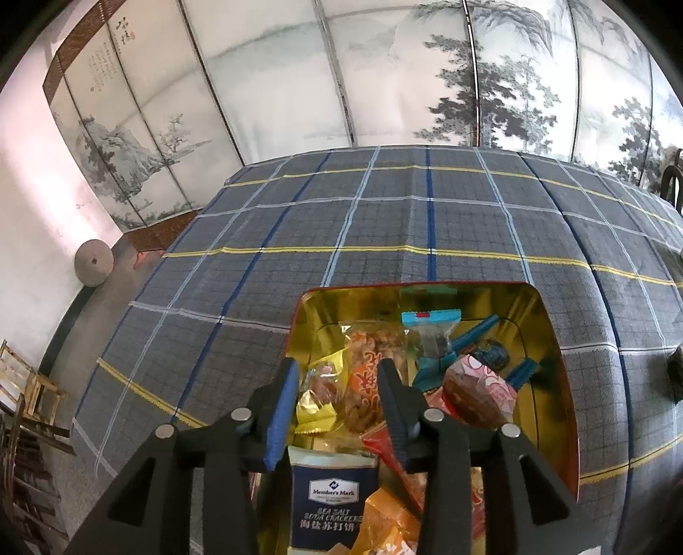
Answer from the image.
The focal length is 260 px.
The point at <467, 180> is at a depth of 34.2 centimetres.
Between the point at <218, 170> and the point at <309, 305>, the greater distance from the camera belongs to the point at <218, 170>.
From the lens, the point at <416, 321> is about 17.6 centimetres away.
